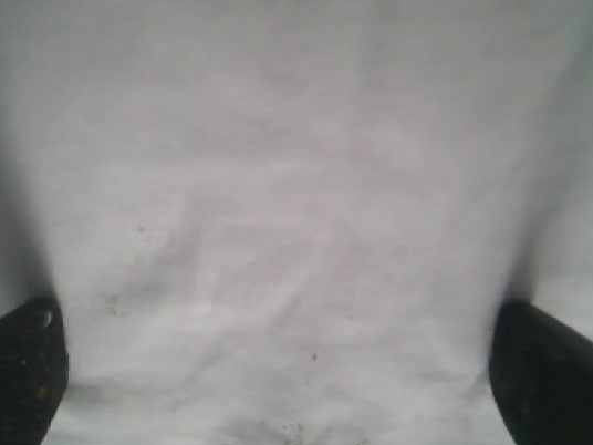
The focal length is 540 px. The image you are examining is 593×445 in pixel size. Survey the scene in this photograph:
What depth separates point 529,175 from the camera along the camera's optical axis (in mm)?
106

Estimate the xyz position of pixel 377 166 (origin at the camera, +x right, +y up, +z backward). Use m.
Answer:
(0.016, 0.011, -0.105)

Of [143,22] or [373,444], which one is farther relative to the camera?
[373,444]

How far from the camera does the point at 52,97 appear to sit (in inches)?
3.92

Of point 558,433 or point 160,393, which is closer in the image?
point 558,433

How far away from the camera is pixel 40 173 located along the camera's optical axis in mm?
105

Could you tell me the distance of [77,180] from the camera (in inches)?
4.17

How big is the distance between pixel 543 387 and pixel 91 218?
92 millimetres

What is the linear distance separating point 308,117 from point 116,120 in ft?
0.118

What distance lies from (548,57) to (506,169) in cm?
2.1

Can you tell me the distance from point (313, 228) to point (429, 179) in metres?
0.025

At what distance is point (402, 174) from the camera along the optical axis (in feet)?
0.346

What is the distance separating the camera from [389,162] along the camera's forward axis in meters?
0.105

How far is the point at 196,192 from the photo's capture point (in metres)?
0.107

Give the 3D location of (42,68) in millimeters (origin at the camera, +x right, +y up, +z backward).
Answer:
(-46, 28, -98)

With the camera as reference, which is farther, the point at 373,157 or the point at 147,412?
the point at 147,412

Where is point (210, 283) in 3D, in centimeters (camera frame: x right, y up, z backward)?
(-1.8, -1.3, -11.5)

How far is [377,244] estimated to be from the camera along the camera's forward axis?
0.365 ft

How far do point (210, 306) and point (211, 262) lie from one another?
1.0cm

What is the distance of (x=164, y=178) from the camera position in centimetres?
10.6
